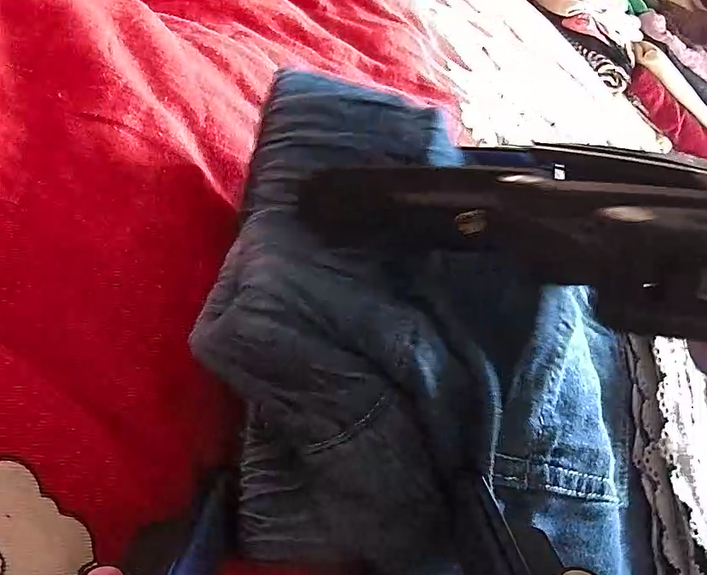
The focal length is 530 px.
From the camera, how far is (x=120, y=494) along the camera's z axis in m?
0.09

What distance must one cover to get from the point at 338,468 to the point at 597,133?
1.685ft

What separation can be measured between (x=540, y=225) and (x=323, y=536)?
7.4 centimetres

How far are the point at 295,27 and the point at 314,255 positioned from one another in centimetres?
19.7

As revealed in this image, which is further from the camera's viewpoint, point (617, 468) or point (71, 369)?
point (617, 468)

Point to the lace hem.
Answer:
(676, 460)

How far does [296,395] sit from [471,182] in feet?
0.18

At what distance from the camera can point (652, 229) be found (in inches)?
2.88

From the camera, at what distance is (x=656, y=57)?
5.097 feet

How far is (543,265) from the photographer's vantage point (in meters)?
0.09

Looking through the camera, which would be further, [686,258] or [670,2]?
[670,2]

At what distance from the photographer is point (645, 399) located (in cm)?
19.3

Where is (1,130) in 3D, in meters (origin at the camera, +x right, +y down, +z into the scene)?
(-0.097, -0.047, 0.118)

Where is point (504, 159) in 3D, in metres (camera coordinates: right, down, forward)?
(0.043, -0.037, 0.144)

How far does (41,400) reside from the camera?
0.09m

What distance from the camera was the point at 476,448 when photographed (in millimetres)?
106

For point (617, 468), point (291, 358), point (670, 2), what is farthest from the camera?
point (670, 2)

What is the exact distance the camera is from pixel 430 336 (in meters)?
0.11
